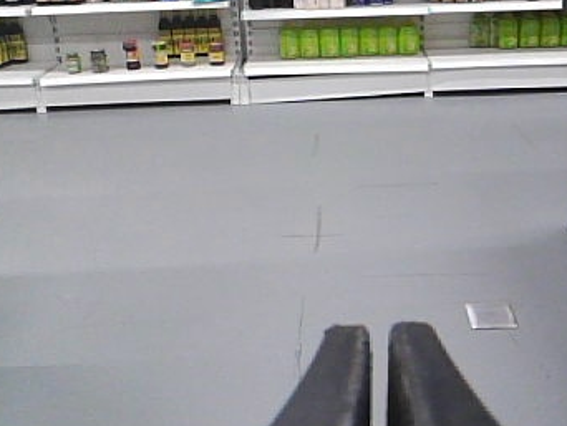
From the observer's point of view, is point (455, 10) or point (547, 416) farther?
point (455, 10)

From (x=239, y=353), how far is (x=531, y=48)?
8.850ft

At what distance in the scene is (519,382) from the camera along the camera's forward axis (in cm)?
172.1

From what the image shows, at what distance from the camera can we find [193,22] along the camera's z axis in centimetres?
408.4

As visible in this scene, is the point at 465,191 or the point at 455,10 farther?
the point at 455,10

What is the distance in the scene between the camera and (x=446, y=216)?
255.2 cm

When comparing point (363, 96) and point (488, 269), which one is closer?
point (488, 269)

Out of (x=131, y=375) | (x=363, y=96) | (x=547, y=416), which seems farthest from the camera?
(x=363, y=96)

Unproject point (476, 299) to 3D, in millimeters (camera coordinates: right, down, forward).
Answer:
(489, 221, 2058)

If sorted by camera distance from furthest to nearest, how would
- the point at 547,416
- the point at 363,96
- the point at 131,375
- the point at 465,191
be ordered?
the point at 363,96 > the point at 465,191 > the point at 131,375 > the point at 547,416

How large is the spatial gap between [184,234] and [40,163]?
3.297ft

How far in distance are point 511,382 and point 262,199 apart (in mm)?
1273

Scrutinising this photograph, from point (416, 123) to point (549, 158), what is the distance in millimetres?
691

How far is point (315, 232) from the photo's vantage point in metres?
2.508

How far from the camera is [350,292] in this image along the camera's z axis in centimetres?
214.2

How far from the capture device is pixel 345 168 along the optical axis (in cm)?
303.2

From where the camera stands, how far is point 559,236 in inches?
92.53

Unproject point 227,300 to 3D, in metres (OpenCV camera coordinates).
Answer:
(-0.143, 0.227, 2.157)

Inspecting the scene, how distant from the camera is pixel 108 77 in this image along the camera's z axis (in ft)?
12.959

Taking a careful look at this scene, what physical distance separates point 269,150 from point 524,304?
1.500 metres

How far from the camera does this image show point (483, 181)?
2813 millimetres

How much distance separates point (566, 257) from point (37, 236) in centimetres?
159.9

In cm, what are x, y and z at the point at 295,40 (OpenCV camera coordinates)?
(5.7, -84.5, 399.4)
